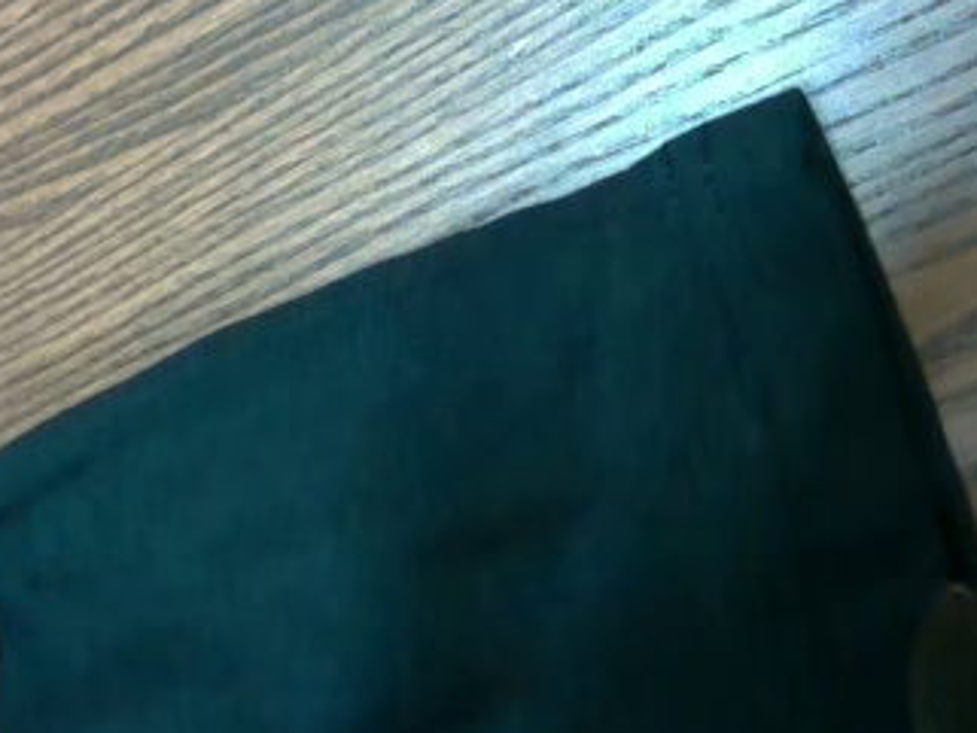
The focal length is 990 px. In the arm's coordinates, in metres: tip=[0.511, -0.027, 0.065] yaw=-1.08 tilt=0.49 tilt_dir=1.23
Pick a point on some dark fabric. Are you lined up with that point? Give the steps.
Dark fabric: at (491, 548)
Going straight down, the gripper lands at: (598, 457)
Gap right in the picture ≈ -0.018 m
Gap up in the picture ≈ -0.019 m
Picture right, in the arm's axes = (cos(yaw), sin(yaw)) = (cos(-1.08), sin(-1.08)) = (0.471, -0.882)
Picture up, in the arm's axes = (-sin(yaw), cos(yaw)) = (0.882, 0.471)
Move = gap right · picture right + gap up · picture up = -0.018 · (0.471, -0.882) + (-0.019) · (0.882, 0.471) = (-0.025, 0.007) m
Target = tip + move = (0.511, -0.027) + (-0.025, 0.007) = (0.486, -0.020) m
Distance to move = √((-0.025)² + 0.007²) = 0.026 m
Lined up (within 0.02 m)? 0.026 ≥ 0.02, so no
